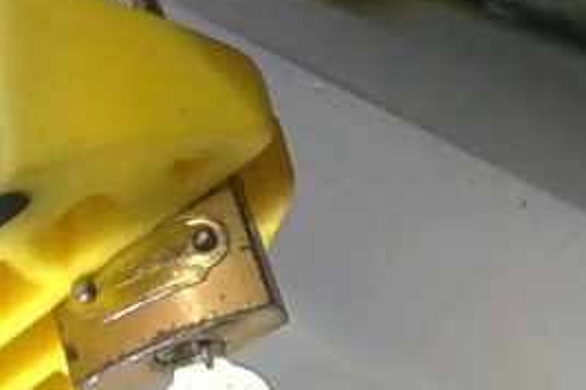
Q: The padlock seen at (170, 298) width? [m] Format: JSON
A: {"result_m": 0.017}
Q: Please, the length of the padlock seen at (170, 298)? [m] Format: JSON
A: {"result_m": 0.029}
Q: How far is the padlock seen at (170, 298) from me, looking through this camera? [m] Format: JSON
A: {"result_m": 0.114}
